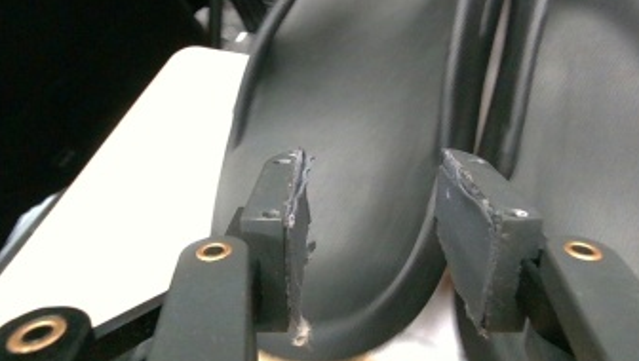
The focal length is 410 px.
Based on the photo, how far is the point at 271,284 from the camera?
0.077 m

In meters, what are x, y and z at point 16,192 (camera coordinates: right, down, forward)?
(-0.754, 0.030, 1.064)

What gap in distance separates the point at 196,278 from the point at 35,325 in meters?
0.022

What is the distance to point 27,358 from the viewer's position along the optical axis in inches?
2.16

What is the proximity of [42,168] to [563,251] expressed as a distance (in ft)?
4.192

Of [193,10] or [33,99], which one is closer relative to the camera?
[33,99]

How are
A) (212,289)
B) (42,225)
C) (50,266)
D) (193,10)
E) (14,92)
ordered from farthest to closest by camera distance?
(193,10) > (14,92) > (42,225) > (50,266) > (212,289)

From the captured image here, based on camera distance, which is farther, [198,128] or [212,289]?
[198,128]

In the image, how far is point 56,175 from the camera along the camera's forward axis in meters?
1.131

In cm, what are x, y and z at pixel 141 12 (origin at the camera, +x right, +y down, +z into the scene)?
(-50.2, -47.7, 116.9)

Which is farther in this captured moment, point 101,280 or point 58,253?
point 58,253

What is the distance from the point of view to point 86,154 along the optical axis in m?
1.180

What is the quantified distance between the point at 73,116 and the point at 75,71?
121 millimetres

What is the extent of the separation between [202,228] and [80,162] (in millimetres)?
964

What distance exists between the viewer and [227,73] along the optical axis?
49.0cm

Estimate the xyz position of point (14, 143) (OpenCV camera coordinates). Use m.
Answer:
(-0.736, -0.091, 1.027)

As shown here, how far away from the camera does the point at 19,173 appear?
3.473 feet

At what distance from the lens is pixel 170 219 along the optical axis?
1.333 feet

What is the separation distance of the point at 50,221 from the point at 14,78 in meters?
0.737

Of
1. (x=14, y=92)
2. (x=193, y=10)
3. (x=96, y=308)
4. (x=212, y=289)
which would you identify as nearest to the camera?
(x=212, y=289)

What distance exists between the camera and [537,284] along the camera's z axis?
68 mm

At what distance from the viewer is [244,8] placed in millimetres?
1383

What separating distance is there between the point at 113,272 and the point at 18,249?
0.135 metres
